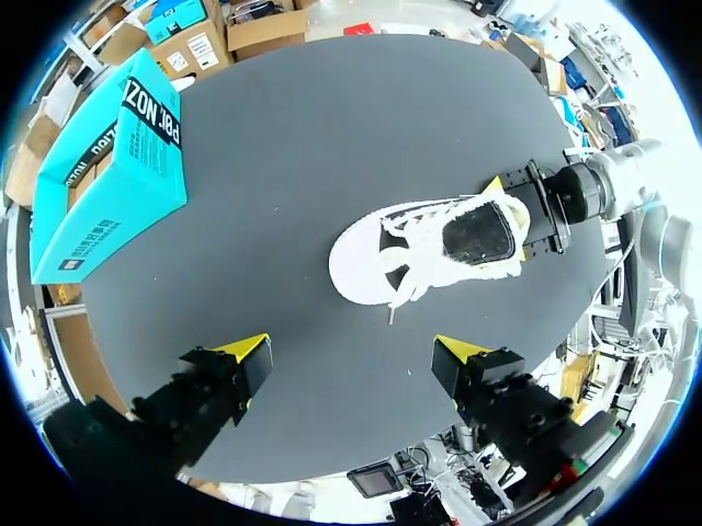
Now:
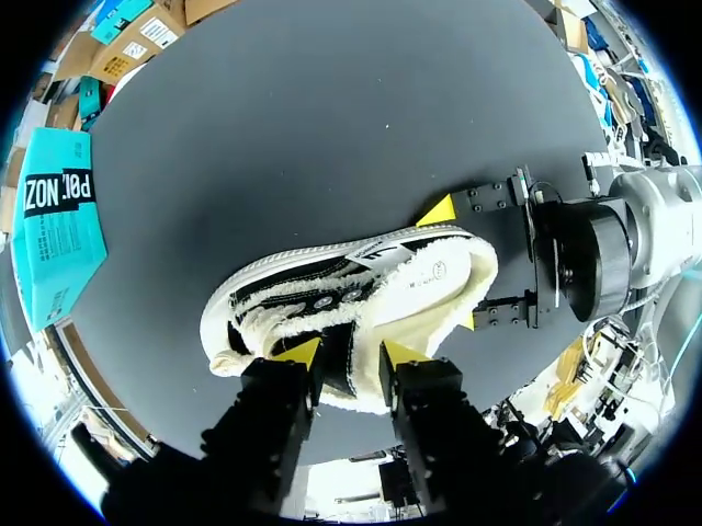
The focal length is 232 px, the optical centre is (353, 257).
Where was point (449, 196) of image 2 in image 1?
[497, 177]
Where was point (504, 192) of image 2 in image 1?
[525, 173]
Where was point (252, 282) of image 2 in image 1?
[393, 213]
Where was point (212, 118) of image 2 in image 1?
[343, 111]
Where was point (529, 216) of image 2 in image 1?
[540, 185]
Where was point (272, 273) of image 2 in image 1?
[406, 210]
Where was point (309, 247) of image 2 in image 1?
[420, 204]
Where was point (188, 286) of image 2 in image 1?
[305, 230]
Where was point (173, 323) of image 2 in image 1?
[270, 272]
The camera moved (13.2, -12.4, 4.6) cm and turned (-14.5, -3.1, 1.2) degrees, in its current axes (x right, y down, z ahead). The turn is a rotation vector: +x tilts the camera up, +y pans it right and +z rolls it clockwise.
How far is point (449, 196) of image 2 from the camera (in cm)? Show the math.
Match in image 1: (497, 177)
Lens distortion: too large to triangulate
Estimated depth ≈ 16.2 cm
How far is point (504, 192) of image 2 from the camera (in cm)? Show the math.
Match in image 1: (525, 173)
Lens distortion: too large to triangulate
Estimated depth ≈ 14.2 cm
